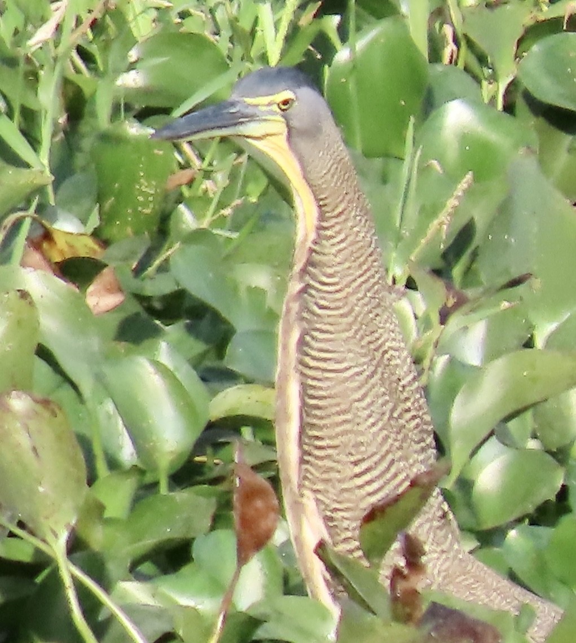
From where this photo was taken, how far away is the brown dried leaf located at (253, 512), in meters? approximately 1.657 meters
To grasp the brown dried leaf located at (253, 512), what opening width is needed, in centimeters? approximately 3.3 centimeters
